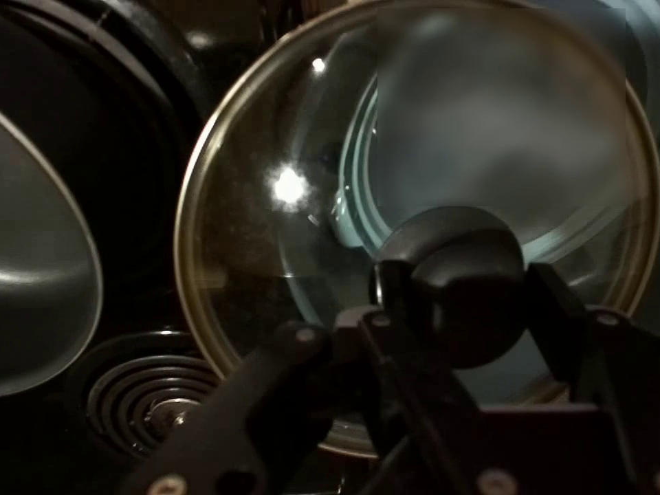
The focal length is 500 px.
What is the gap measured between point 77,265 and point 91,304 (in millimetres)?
98

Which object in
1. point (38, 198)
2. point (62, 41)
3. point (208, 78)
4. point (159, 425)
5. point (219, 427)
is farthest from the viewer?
point (159, 425)

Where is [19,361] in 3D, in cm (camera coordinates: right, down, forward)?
(-17.8, 6.6, 30.9)

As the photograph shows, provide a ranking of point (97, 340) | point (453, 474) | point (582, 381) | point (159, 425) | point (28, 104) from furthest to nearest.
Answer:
point (159, 425), point (97, 340), point (28, 104), point (582, 381), point (453, 474)

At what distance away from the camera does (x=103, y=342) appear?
390mm

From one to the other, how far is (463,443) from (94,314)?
0.714ft

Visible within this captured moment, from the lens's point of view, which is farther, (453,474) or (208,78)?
(208,78)

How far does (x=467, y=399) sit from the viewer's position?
88 mm

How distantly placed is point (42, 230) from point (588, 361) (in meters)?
0.335

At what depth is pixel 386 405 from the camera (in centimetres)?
10.2

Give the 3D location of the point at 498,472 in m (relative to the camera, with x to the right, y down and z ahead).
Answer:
(0.023, 0.031, 0.068)

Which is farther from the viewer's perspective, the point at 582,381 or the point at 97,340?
the point at 97,340

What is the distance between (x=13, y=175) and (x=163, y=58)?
125mm

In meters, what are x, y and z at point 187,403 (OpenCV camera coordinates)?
(-0.116, 0.128, 0.425)

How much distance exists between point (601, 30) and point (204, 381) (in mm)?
363

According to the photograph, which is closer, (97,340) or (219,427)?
(219,427)

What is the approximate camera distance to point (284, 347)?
0.372 ft

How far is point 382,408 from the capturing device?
0.346 ft

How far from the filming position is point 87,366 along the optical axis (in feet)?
1.336

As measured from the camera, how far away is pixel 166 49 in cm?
27.6

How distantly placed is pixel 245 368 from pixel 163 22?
0.747ft

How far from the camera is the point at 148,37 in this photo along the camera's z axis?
0.893 ft

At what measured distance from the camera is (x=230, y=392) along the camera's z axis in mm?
100
